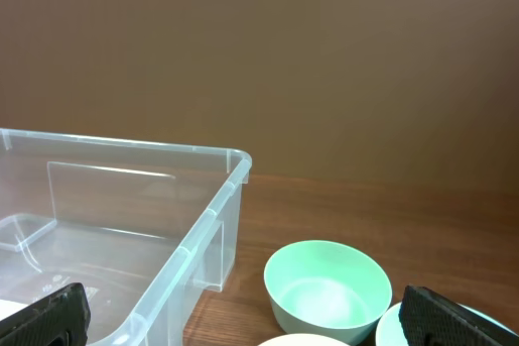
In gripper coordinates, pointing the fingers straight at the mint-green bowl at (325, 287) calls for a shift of 8 cm to the right and 18 cm down.
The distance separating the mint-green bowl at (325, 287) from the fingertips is 29 cm.
